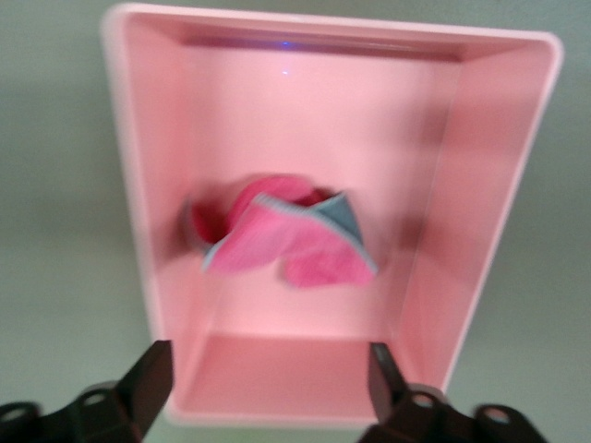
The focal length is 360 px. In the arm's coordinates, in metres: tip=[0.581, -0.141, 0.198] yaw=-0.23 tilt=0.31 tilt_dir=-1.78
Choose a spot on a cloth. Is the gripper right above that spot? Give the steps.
Cloth: at (286, 240)
Going straight down, the gripper lands at: (281, 220)
Error right in the picture: about 0.005 m
Error up in the picture: about -0.019 m
Picture right, in the arm's axes = (cos(yaw), sin(yaw)) = (cos(-0.23), sin(-0.23)) = (0.974, -0.228)
Picture up, in the arm's axes = (-sin(yaw), cos(yaw)) = (0.228, 0.974)
Move = error right * picture right + error up * picture up = 0.005 * (0.974, -0.228) + (-0.019) * (0.228, 0.974) = (0.001, -0.020) m
New position = tip + move = (0.581, -0.141) + (0.001, -0.020) = (0.582, -0.161) m
Distance to move = sqrt(0.001^2 + (-0.020)^2) = 0.02002 m
Lined up (within 0.02 m)? 0.02002 >= 0.02, so no
